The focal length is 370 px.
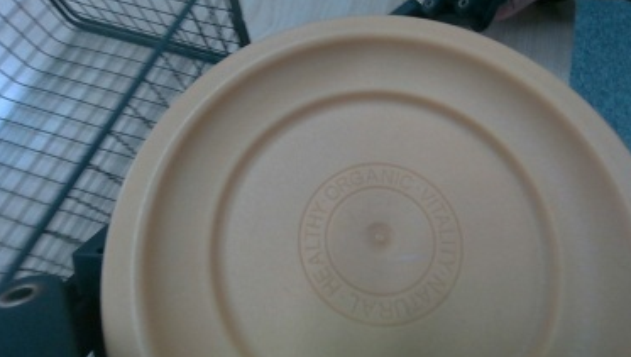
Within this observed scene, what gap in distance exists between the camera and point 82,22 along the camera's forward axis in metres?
0.26

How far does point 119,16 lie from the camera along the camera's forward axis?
0.872ft

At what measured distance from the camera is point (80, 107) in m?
0.24

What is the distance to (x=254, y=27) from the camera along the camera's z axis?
0.26m

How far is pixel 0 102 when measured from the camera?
241 millimetres

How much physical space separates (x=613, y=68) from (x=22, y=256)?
4.453 ft

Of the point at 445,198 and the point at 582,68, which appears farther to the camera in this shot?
the point at 582,68

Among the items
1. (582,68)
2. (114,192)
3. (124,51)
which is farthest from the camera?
(582,68)

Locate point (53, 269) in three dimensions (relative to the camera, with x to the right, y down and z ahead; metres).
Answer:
(-0.137, 0.048, 0.196)

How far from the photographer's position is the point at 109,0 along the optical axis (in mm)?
272

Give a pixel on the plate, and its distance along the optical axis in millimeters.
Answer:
(383,222), 76 millimeters

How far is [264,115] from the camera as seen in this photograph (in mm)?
80

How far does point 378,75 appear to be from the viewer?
81 mm

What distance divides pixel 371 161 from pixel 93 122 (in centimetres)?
21.6

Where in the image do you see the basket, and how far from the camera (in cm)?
(95, 70), 24.8 cm

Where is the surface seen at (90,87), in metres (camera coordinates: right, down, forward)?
(-0.147, -0.060, 0.242)

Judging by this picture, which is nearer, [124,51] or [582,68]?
[124,51]

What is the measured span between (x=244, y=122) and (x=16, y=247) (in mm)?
197

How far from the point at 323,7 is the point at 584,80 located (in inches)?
42.53
